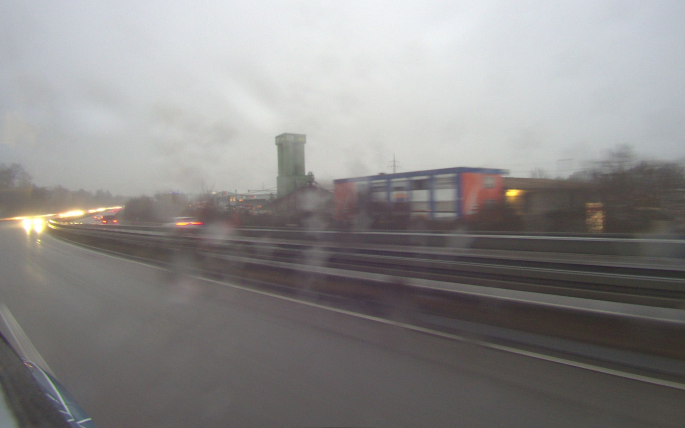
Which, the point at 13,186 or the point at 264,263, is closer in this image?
the point at 13,186

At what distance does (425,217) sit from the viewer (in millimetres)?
22622

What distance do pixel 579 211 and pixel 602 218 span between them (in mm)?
981

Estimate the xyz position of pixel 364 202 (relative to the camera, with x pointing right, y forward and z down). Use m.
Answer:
(1.86, 24.70, -0.71)

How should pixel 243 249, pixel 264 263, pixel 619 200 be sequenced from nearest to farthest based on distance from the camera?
pixel 243 249 < pixel 264 263 < pixel 619 200

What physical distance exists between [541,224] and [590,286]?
1509 centimetres

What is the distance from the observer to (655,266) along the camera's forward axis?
461cm

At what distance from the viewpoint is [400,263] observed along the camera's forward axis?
6.27m

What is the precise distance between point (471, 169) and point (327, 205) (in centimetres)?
2518

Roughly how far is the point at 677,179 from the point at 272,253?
18.4 metres

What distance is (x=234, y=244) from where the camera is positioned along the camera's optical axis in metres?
11.0

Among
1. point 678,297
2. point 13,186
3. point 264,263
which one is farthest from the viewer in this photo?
point 264,263

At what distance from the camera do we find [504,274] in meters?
5.16

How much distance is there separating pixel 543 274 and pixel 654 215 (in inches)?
627

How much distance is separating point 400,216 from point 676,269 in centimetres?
1837

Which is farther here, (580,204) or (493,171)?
(493,171)

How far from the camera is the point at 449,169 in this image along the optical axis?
45.0 meters

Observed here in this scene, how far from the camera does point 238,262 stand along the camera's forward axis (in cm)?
1164

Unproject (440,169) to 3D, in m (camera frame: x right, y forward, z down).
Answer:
(13.25, 45.73, -5.34)

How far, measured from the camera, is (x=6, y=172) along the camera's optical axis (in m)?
3.65

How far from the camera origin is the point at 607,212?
54.8 feet

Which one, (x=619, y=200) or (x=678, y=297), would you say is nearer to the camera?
(x=678, y=297)

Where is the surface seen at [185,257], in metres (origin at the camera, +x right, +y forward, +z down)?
(-5.77, 13.52, 1.64)
